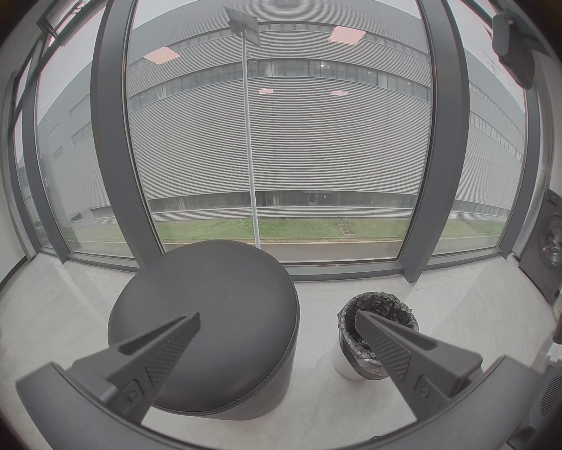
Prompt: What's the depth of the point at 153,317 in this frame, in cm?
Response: 16.4 cm.

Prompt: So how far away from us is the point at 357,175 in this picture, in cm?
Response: 66.2 cm.

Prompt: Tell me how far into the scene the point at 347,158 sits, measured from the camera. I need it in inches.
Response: 24.9 in.

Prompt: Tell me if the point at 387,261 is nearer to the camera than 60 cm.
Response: Nope.

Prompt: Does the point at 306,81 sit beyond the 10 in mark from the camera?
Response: Yep.

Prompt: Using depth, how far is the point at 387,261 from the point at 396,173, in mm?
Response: 499 mm.

